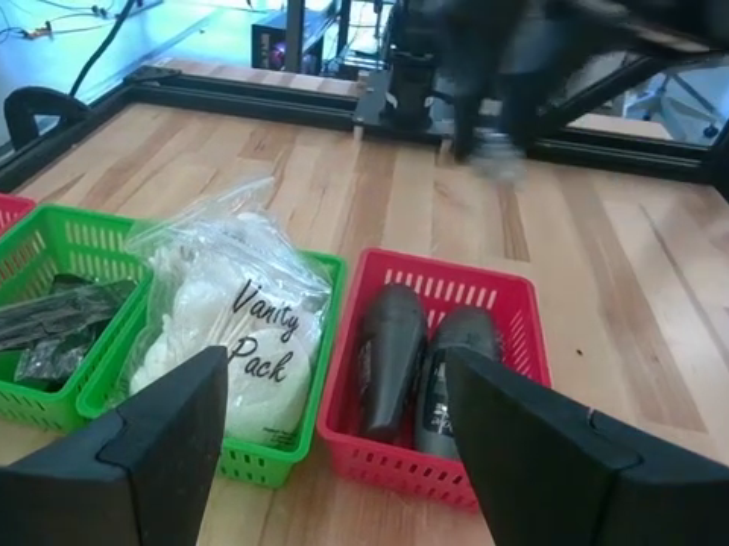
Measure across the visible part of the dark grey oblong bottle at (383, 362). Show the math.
Physical size: about 3.3 cm
Edges: (359, 360), (416, 365)
Apparent size = sqrt((416 - 359)^2 + (365 - 360)^2) = 57 px
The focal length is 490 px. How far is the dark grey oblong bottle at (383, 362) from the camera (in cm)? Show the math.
Depth = focal length * physical size / apparent size = 490 * 3.3 / 57 = 28.4 cm
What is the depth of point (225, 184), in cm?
51.1
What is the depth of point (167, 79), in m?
0.686
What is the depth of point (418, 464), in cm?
23.0
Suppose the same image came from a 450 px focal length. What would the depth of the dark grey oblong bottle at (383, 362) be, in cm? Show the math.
Depth = focal length * physical size / apparent size = 450 * 3.3 / 57 = 26.1 cm
